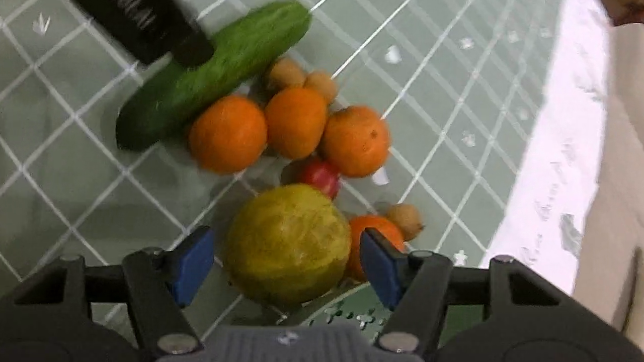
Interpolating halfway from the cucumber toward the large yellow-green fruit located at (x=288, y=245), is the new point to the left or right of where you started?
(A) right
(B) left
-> (A) right
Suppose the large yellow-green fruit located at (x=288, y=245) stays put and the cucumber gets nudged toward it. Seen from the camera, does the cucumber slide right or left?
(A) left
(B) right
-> (B) right
